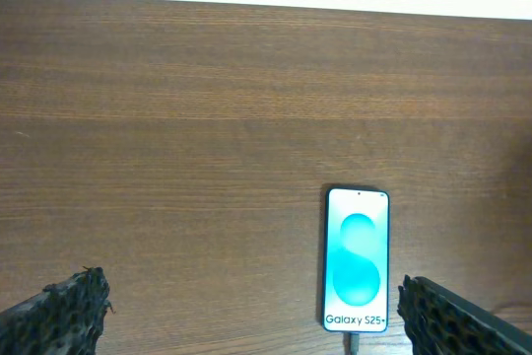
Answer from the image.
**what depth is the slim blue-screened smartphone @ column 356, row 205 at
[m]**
0.371

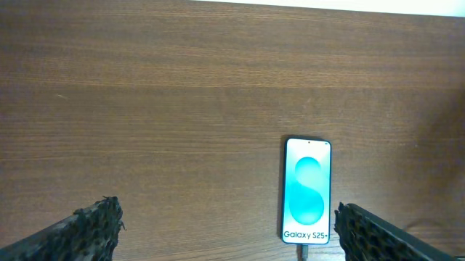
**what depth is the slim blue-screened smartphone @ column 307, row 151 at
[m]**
0.371

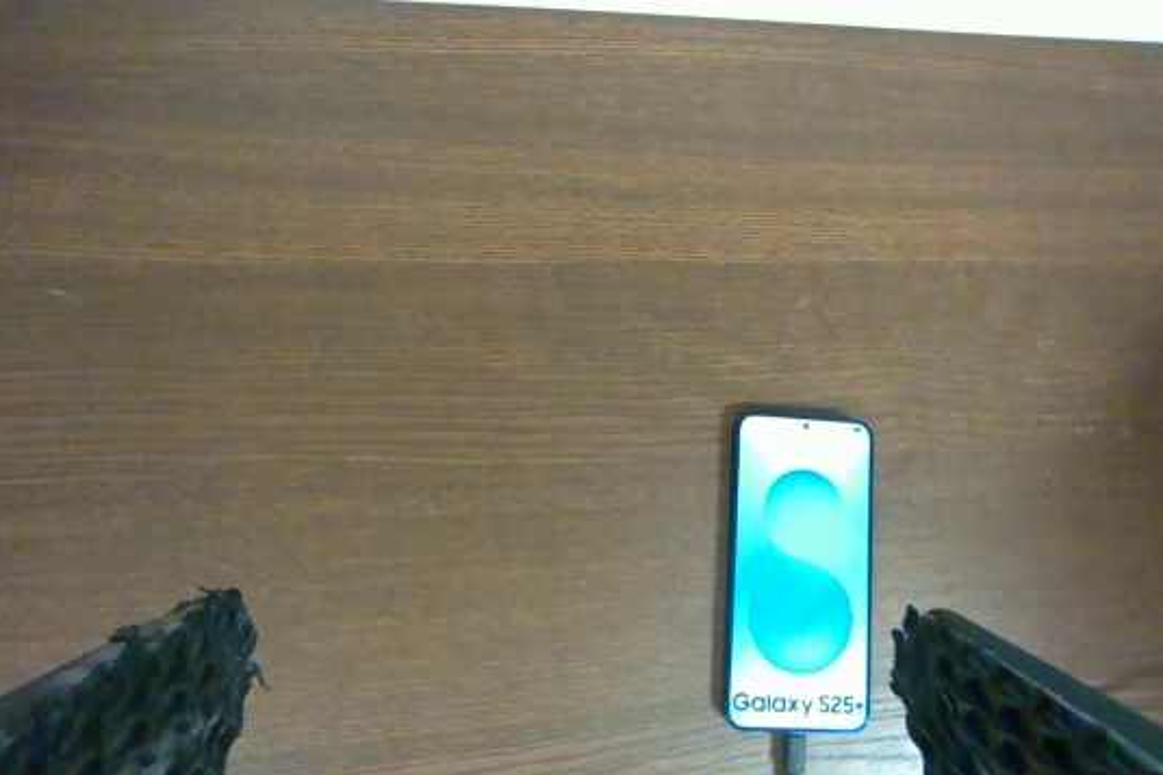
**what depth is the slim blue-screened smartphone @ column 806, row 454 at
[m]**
0.371

